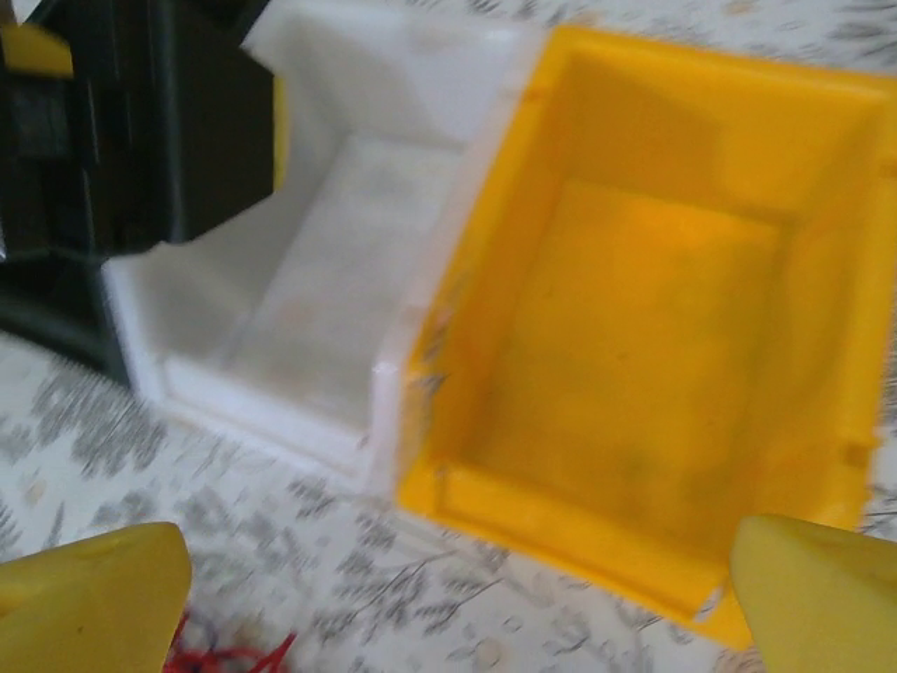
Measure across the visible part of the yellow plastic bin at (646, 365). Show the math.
Real span ≈ 18.3 cm
Opposite edges: (612, 589), (701, 51)
Apparent span = √((701 − 612)² + (589 − 51)²) = 545 px
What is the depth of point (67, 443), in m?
0.261
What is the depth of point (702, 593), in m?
0.160
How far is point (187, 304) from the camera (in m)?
0.224
